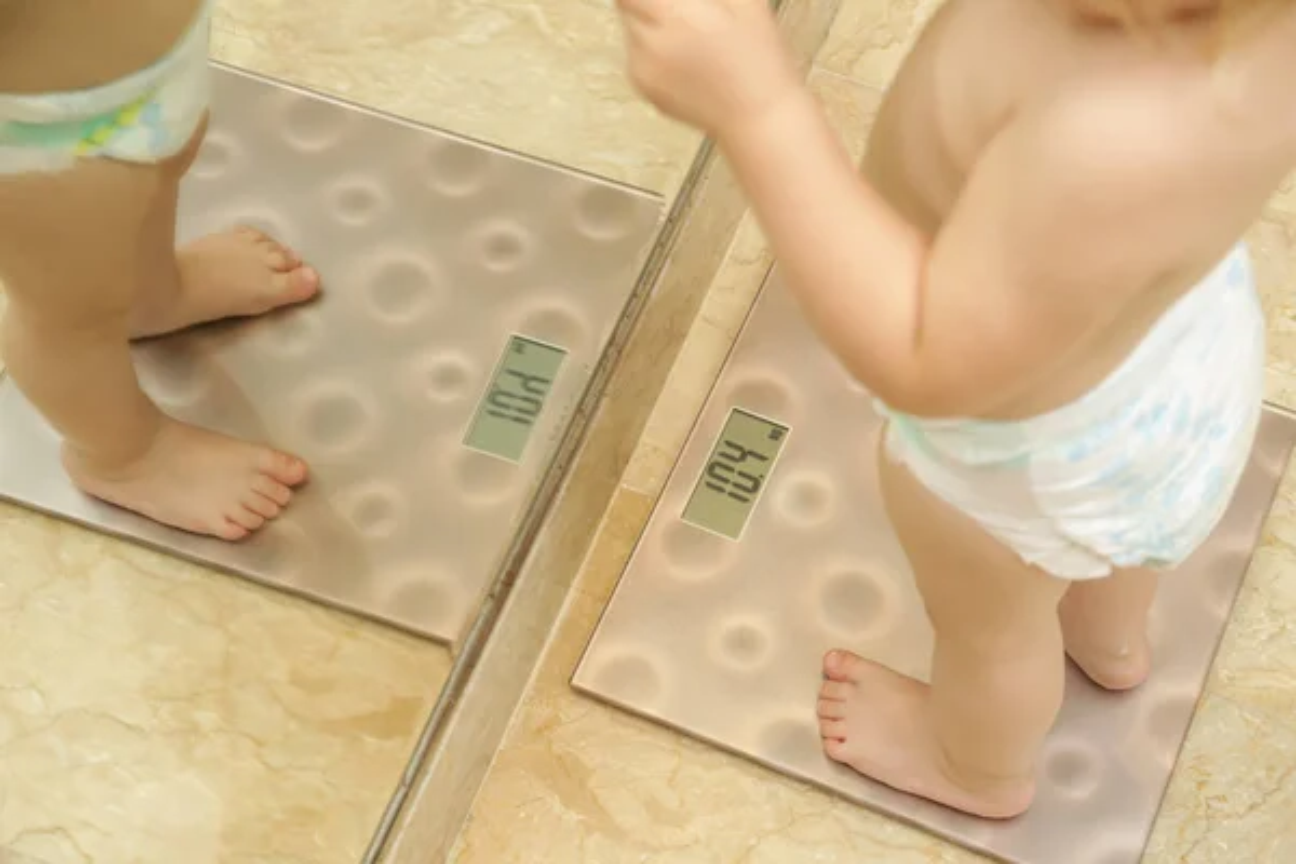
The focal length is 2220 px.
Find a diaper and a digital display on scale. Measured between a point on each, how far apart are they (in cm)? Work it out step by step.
Diaper: pixel (1115, 446), depth ≈ 87.0 cm
Digital display on scale: pixel (735, 474), depth ≈ 131.3 cm
Gap in the image plane ≈ 13.3 cm
Depth gap = 131.3 - 87.0 = 44.3 cm
Distance = √(gap in the image plane² + depth gap²) = √(13.3² + 44.3²) = 46.3 cm
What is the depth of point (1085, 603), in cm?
117.0
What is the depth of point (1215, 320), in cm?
88.6
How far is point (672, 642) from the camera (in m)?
1.265
